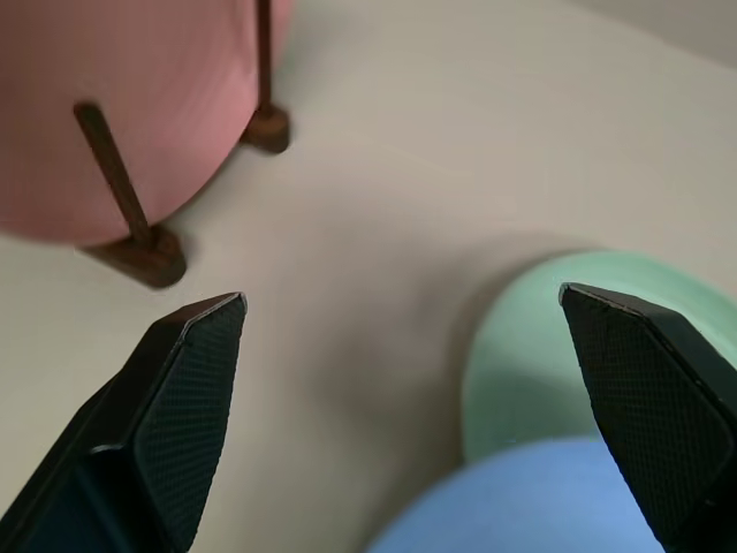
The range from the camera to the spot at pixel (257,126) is 24.4 centimetres.
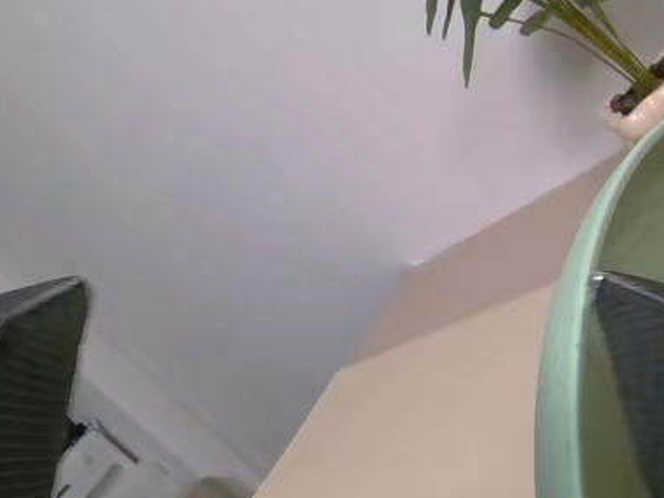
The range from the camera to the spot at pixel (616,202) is 13.2 centimetres.
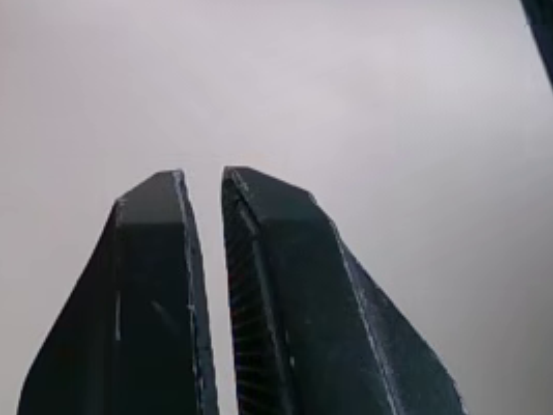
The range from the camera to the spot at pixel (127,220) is 8.2 centimetres.
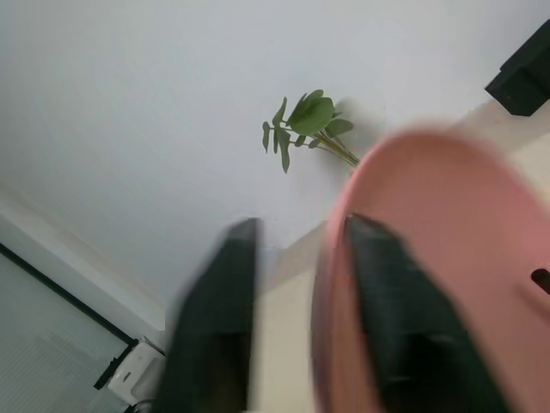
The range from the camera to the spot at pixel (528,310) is 15.3 centimetres.
